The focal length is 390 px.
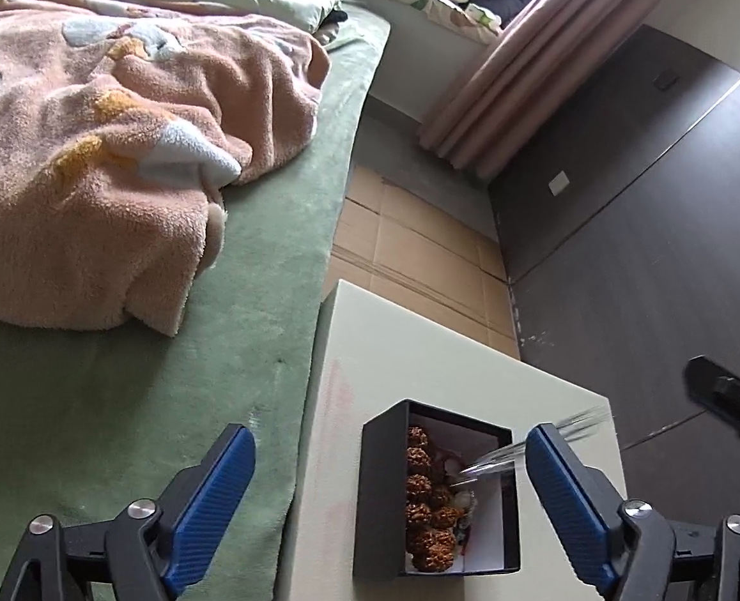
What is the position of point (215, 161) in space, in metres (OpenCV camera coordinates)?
(-0.123, -0.111, 0.282)

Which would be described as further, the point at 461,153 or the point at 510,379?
the point at 461,153

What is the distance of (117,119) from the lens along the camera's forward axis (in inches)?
7.85

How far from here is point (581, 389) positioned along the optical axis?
0.478 metres

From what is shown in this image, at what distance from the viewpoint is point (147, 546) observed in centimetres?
6.0

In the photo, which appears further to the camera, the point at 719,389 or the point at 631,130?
the point at 631,130

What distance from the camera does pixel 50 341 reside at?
0.644 feet

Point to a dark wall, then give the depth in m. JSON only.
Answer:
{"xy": [671, 209], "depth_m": 0.830}

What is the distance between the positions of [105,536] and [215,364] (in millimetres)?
205

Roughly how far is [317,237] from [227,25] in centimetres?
42.1

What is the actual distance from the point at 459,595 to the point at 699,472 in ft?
2.223

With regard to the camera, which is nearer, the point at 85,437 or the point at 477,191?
the point at 85,437

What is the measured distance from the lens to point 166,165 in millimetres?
244

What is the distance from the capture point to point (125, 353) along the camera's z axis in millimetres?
225

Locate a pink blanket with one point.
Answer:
(64, 163)

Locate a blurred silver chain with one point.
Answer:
(503, 454)

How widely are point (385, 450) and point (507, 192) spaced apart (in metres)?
1.654

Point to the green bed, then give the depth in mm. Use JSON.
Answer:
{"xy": [64, 419], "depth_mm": 179}

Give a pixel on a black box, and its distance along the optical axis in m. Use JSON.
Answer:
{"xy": [377, 489], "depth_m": 0.235}

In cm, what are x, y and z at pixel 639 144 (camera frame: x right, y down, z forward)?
(87.9, -53.1, 100.3)

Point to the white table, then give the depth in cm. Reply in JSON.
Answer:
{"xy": [448, 361], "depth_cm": 37.9}

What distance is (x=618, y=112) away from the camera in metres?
1.134

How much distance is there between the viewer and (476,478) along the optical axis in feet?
0.942
